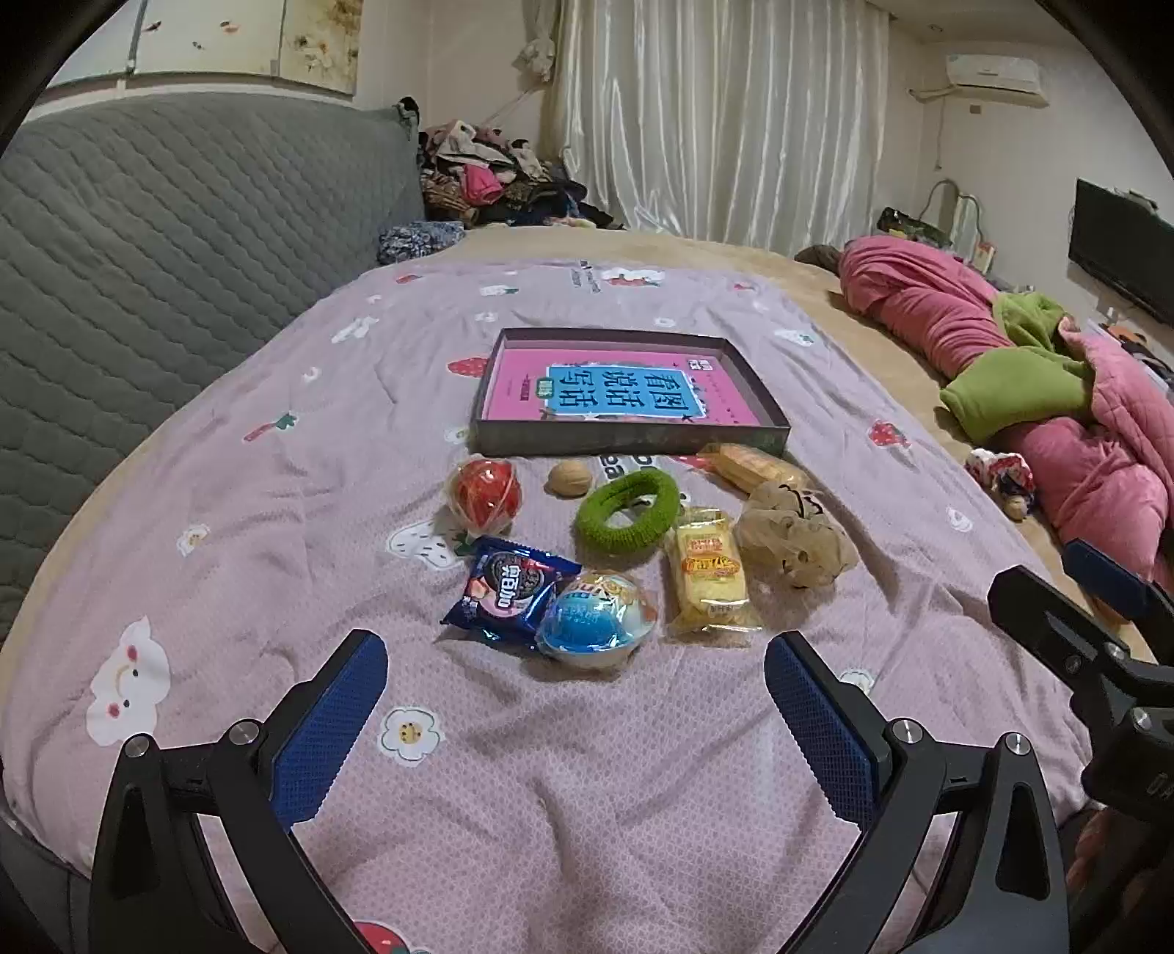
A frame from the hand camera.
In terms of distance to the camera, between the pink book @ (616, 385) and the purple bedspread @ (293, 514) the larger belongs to the pink book.
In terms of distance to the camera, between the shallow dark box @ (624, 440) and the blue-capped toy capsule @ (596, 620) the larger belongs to the shallow dark box.
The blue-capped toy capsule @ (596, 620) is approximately 2.2 in in width.
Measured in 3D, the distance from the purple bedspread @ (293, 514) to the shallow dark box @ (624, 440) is 11.6 in.
